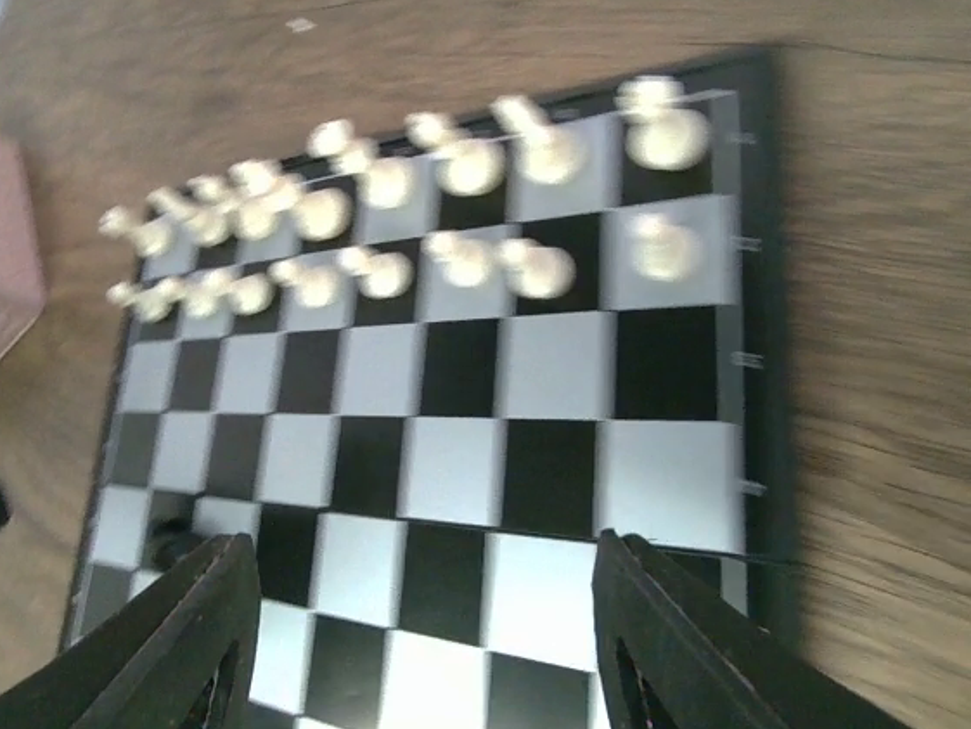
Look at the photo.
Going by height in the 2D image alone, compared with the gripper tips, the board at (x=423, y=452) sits higher.
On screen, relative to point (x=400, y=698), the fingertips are higher.
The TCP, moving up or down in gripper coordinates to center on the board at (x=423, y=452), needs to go 2.1 inches down.
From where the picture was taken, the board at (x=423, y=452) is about 8.5 inches away.
